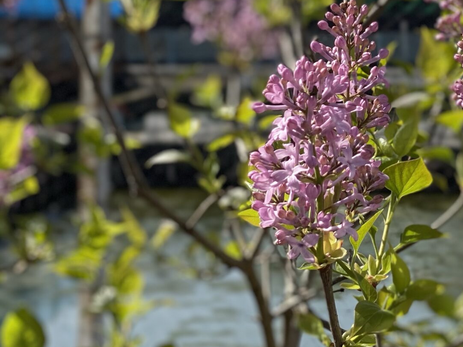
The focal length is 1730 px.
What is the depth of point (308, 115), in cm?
88.4
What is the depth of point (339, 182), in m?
0.889
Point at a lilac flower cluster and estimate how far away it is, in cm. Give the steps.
Position in the image: (323, 137)
Endpoints: (295, 256), (354, 1)
Size in pixels = sqrt((354 - 295)^2 + (256 - 1)^2) = 262 px
Real size ≈ 13.4 cm
Distance = focal length * real size / size in pixels = 1730 * 13.4 / 262 = 88.5 cm
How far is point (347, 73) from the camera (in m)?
0.898
